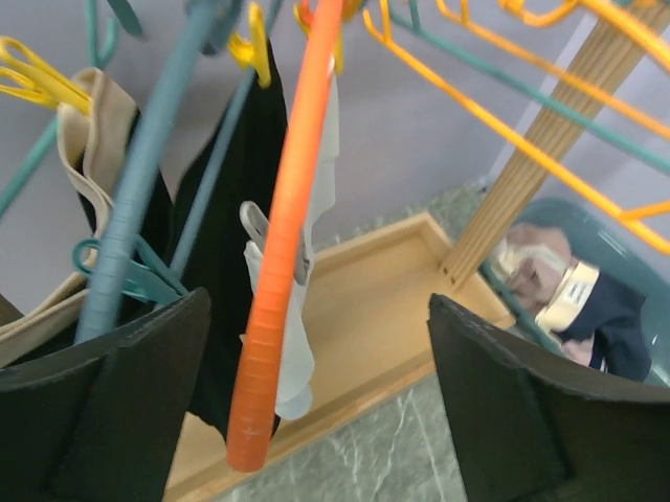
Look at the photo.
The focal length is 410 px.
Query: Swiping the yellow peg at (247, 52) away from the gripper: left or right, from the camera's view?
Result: left
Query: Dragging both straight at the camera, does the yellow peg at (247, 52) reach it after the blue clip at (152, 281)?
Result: yes
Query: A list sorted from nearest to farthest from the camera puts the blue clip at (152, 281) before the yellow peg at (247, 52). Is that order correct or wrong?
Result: correct
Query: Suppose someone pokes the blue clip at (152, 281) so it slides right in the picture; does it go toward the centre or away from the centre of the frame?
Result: toward the centre
